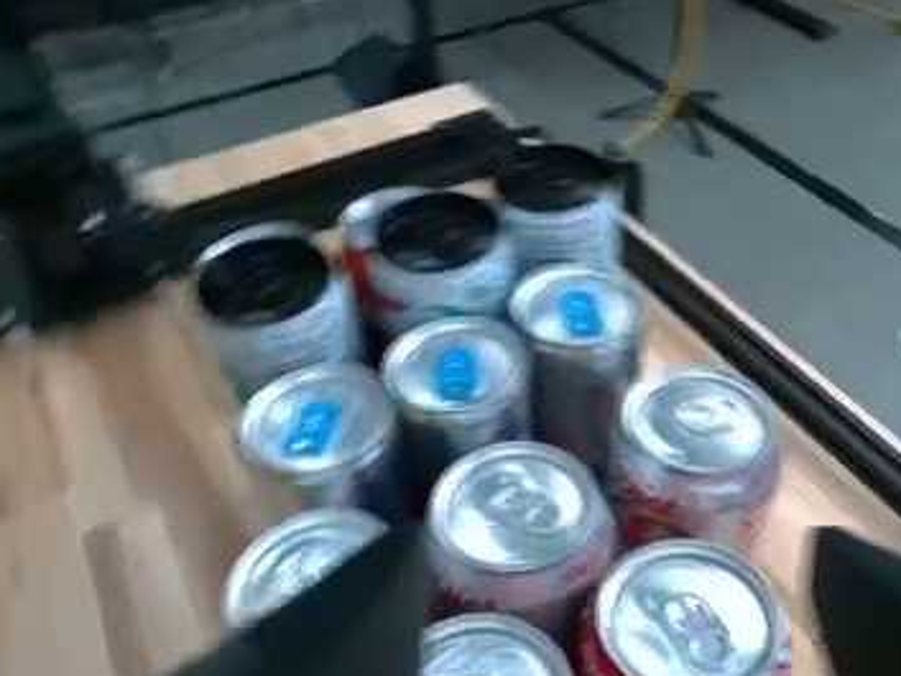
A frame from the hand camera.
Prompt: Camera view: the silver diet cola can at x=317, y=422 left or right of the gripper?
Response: left

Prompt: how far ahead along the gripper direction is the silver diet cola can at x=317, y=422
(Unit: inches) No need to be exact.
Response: 7 inches

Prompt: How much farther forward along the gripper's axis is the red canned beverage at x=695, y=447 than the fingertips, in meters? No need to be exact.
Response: 0.17 meters

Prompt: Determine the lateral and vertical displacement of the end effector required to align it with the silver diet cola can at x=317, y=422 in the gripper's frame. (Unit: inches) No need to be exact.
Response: left 4 inches / down 2 inches

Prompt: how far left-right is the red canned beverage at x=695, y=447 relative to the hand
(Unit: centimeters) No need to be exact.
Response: right 4 centimeters

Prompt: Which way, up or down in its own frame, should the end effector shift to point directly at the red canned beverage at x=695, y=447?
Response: down

